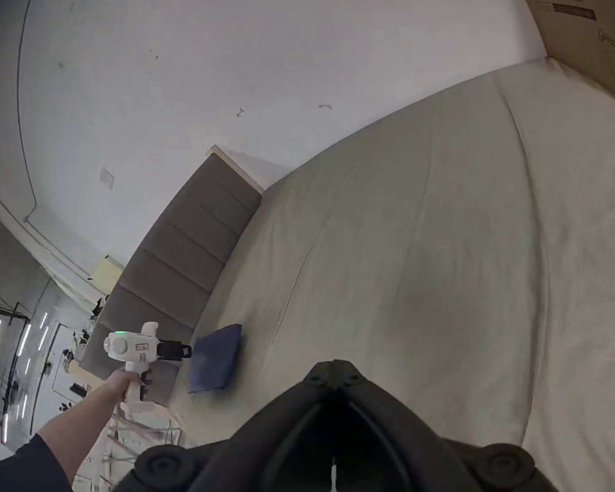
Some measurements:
<question>Measured from the camera, is the spot at pixel (200,187) farther than the spot at pixel (502,325)?
A: Yes
B: No</question>
<answer>A: Yes</answer>
<question>Measured from the camera, is the spot at pixel (246,444) farther than the spot at pixel (366,350)?
A: No
B: Yes</question>
<answer>A: No</answer>
<question>Measured from the camera, is the spot at pixel (362,330) farther than the spot at pixel (116,245)?
A: No
B: Yes</question>
<answer>A: No</answer>
